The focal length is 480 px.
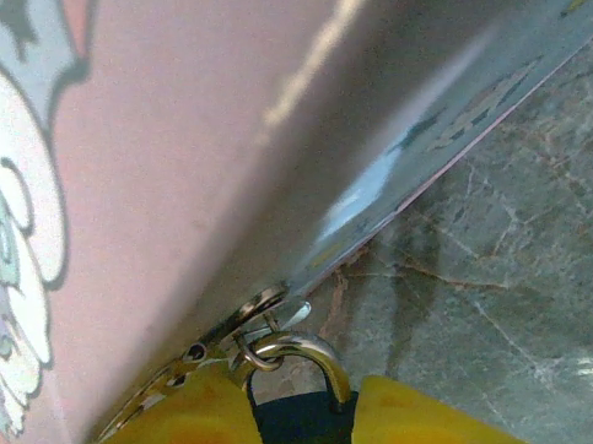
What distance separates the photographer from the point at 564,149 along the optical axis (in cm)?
8.0

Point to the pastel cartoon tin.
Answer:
[162, 137]

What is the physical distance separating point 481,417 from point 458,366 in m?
0.014

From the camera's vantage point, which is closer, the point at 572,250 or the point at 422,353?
the point at 572,250

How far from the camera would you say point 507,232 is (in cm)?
9.2

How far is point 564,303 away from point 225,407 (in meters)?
0.065

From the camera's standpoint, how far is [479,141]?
0.090m

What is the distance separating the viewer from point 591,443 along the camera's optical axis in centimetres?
9.6

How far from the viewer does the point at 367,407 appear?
79 millimetres

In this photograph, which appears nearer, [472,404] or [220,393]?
[220,393]

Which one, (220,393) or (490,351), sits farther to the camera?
(490,351)

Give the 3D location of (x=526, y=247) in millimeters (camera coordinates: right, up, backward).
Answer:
(44, -5, -91)

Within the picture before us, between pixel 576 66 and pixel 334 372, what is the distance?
66mm

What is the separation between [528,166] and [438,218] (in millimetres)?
22

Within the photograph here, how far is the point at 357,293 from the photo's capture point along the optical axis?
0.125m

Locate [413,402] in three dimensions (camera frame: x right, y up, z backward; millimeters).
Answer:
(20, -30, -80)

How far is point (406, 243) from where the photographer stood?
0.109 metres

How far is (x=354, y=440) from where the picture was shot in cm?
7.0
